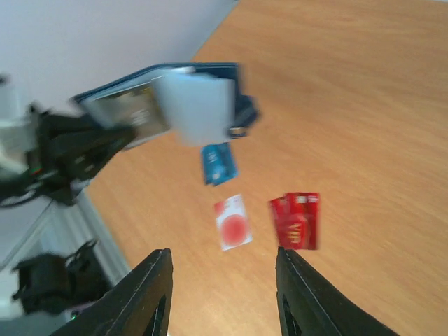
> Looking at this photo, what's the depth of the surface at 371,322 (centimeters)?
5.3 centimeters
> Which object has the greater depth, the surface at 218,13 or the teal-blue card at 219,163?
The surface at 218,13
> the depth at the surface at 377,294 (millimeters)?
336 millimeters
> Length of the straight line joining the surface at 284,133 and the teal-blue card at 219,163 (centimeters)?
13.2 centimeters
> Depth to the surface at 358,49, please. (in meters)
0.480 meters
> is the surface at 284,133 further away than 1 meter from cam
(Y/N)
N
